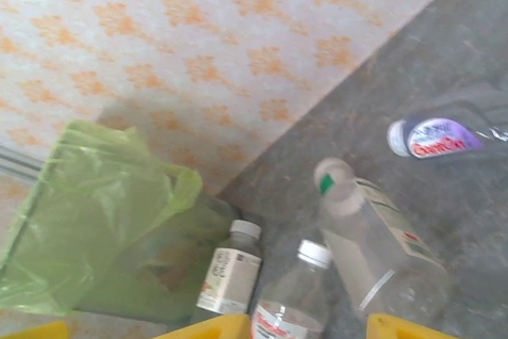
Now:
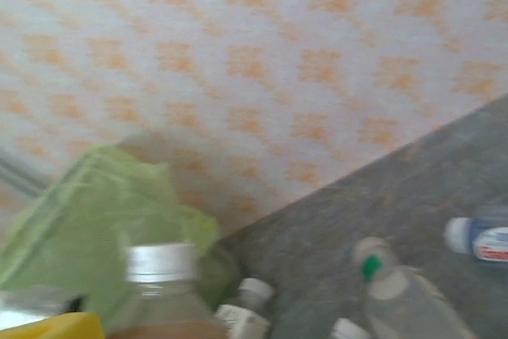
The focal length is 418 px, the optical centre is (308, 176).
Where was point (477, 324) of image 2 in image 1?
[426, 222]
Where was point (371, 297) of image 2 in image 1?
[323, 214]
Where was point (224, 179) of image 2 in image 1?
[205, 132]
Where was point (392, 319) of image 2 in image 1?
[337, 231]
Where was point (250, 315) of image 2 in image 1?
[238, 253]
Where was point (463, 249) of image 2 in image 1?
[403, 151]
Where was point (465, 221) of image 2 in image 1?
[401, 122]
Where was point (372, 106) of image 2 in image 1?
[320, 26]
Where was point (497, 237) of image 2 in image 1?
[424, 131]
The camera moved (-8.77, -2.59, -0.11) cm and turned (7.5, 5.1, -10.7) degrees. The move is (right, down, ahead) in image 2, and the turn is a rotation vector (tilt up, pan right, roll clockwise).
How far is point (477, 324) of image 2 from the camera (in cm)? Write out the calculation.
Match in image 1: (426, 222)
Lens distortion: small
With the camera's turn undone = (426, 222) rotated by (-7.5, -5.1, 10.7) degrees = (374, 295)
Parallax in x = 374 - 477 = -103 px
Pixels from centre = 374 - 308 = 66 px
Depth = (focal length · move right - pixels from centre · move ahead) / parallax = (418 · (-8.77) - 66 · (-0.11)) / (-103) = (-3665.86 - (-7.26)) / (-103) = -3658.6 / (-103) = 35.5 cm
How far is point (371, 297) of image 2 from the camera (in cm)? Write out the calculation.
Match in image 1: (323, 214)
Lens distortion: small
With the camera's turn undone = (323, 214) rotated by (-7.5, -5.1, 10.7) degrees = (273, 269)
Parallax in x = 273 - 371 = -98 px
Pixels from centre = 273 - 308 = -35 px
Depth = (focal length · move right - pixels from centre · move ahead) / parallax = (418 · (-8.77) - (-35) · (-0.11)) / (-98) = (-3665.86 - 3.85) / (-98) = -3669.71 / (-98) = 37.4 cm
